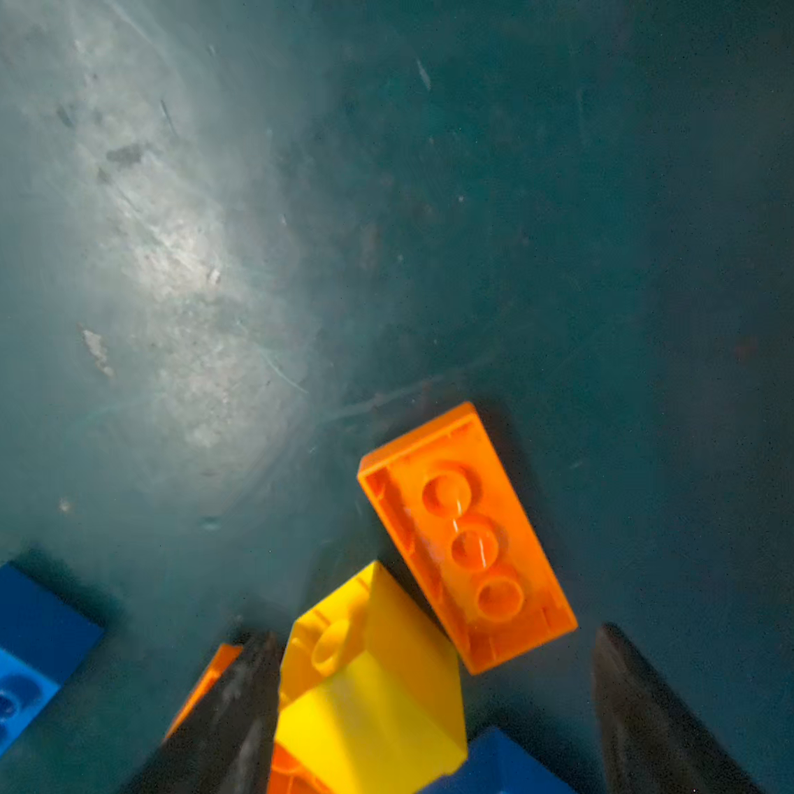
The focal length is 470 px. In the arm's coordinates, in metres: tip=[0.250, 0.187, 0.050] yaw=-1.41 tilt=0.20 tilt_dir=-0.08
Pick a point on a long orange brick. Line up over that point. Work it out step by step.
Long orange brick: pixel (465, 536)
Spot straight below the gripper: (415, 579)
Gap right in the picture ≈ 0.013 m
Gap up in the picture ≈ 0.007 m
Picture right, in the arm's axes = (cos(yaw), sin(yaw)) = (cos(-1.41), sin(-1.41)) = (0.160, -0.987)
Picture up, in the arm's axes = (-sin(yaw), cos(yaw)) = (0.987, 0.160)
Move = gap right × picture right + gap up × picture up = 0.013 × (0.160, -0.987) + 0.007 × (0.987, 0.160) = (0.009, -0.012) m
Goal = tip + move = (0.250, 0.187) + (0.009, -0.012) = (0.259, 0.175) m
Distance to move = √(0.009² + (-0.012)²) = 0.015 m
Lined up before the move (within 0.02 m)? 0.015 < 0.02, so yes
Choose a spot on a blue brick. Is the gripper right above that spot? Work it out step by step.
Blue brick: pixel (507, 791)
Spot straight below the gripper: (415, 579)
Gap right in the picture ≈ 0.025 m
Gap up in the picture ≈ -0.065 m
Picture right, in the arm's axes = (cos(yaw), sin(yaw)) = (cos(-1.41), sin(-1.41)) = (0.160, -0.987)
Picture up, in the arm's axes = (-sin(yaw), cos(yaw)) = (0.987, 0.160)
Move = gap right × picture right + gap up × picture up = 0.025 × (0.160, -0.987) + (-0.065) × (0.987, 0.160) = (-0.060, -0.035) m
Goal = tip + move = (0.250, 0.187) + (-0.060, -0.035) = (0.190, 0.152) m
Distance to move = √((-0.060)² + (-0.035)²) = 0.069 m
Lined up (within 0.02 m)? 0.069 ≥ 0.02, so no
